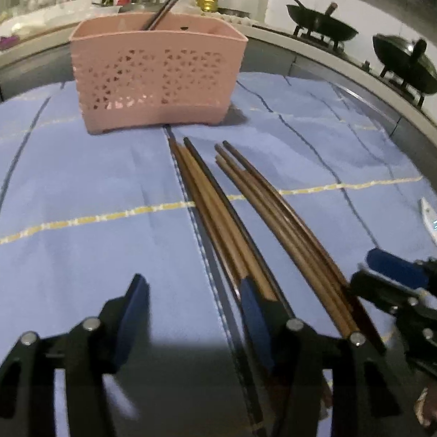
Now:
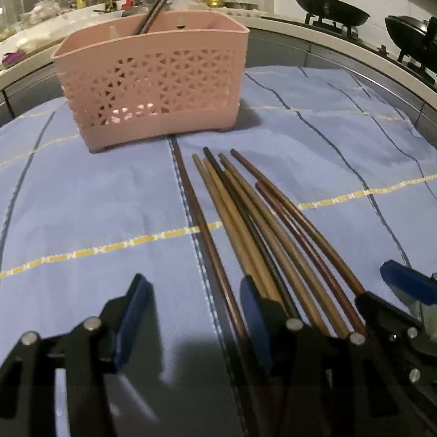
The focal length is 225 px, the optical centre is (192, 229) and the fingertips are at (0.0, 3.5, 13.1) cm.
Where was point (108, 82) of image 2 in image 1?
[118, 69]
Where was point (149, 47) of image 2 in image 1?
[158, 43]
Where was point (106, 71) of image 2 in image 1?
[116, 59]
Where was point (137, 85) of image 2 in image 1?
[143, 76]
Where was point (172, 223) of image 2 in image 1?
[169, 197]
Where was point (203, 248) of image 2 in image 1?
[198, 219]
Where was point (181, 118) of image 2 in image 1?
[178, 110]
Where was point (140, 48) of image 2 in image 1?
[149, 42]
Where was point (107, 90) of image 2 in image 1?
[115, 77]
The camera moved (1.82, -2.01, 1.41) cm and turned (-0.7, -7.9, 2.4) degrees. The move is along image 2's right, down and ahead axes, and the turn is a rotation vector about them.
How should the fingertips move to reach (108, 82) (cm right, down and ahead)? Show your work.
Same point in image 1: (118, 69)
Lens distortion: significant, but it mostly cancels in the depth
Corrected for the turn = (118, 69) rotated by (0.7, 7.9, -2.4) degrees = (144, 73)
Disparity in x = 144 - 108 = 36 px
Pixels from centre = 144 - 192 = -48 px
Depth = (focal length × move right - pixels from centre × move ahead) / disparity = (225 × 1.82 - (-48) × 1.41) / 36 = (409.5 - (-67.68)) / 36 = 477.18 / 36 = 13.3 cm
Right of the camera ≈ -6.3 cm
Down from the camera ≈ -11.0 cm
Offset = (right, down, depth) - fingertips = (-6.3, -11.0, 13.3) - (0.0, 3.5, 13.1) = (-6.3, -14.5, 0.2) cm
Is that point where the fingertips would close? no
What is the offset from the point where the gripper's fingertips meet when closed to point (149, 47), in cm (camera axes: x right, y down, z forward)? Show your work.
Same point in image 1: (158, 43)
Lens distortion: significant, but it mostly cancels in the depth
Corrected for the turn = (158, 43) rotated by (0.7, 7.9, -2.4) degrees = (181, 42)
Disparity in x = 181 - 149 = 32 px
Pixels from centre = 181 - 192 = -11 px
Depth = (focal length × move right - pixels from centre × move ahead) / disparity = (225 × 1.82 - (-11) × 1.41) / 32 = (409.5 - (-15.51)) / 32 = 425.01 / 32 = 13.3 cm
Right of the camera ≈ -3.4 cm
Down from the camera ≈ -14.6 cm
Offset = (right, down, depth) - fingertips = (-3.4, -14.6, 13.3) - (0.0, 3.5, 13.1) = (-3.4, -18.1, 0.2) cm
Is that point where the fingertips would close? no
